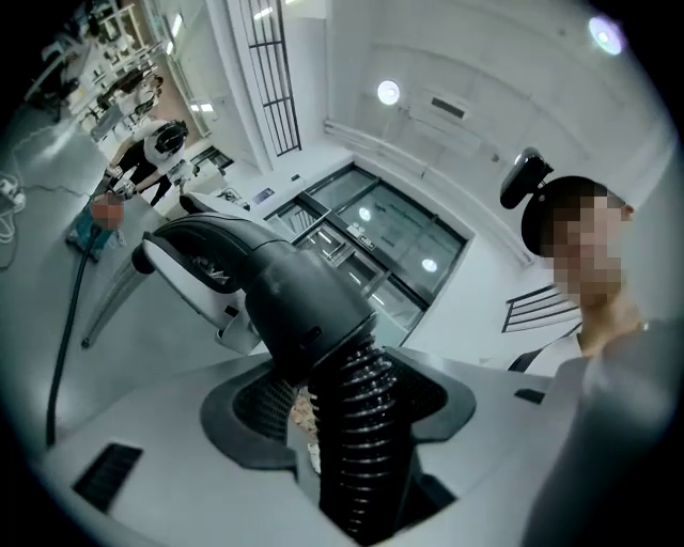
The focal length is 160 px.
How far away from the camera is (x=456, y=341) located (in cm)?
229.7

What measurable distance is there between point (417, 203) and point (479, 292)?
255.1 cm

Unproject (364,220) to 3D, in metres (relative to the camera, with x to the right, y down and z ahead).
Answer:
(0.545, -1.159, 3.622)

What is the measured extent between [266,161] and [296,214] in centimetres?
162.7

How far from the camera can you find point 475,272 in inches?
107.00

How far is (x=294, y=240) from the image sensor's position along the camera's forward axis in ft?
10.292

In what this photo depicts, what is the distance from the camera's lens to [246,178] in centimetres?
351.3

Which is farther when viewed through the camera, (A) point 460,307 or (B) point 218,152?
(B) point 218,152

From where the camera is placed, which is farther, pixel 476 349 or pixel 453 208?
pixel 453 208

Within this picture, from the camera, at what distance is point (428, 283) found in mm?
3116

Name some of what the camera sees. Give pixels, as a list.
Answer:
- ribbed black hose (359, 427)

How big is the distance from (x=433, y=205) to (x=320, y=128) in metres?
3.972

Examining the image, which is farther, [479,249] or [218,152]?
[218,152]

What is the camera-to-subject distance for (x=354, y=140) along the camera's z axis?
3816 mm

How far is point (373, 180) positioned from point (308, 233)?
2.453 m

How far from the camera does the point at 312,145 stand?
405.3cm

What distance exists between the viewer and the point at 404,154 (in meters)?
3.232

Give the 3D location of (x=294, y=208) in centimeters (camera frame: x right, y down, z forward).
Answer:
(-113.3, -149.8, 369.1)
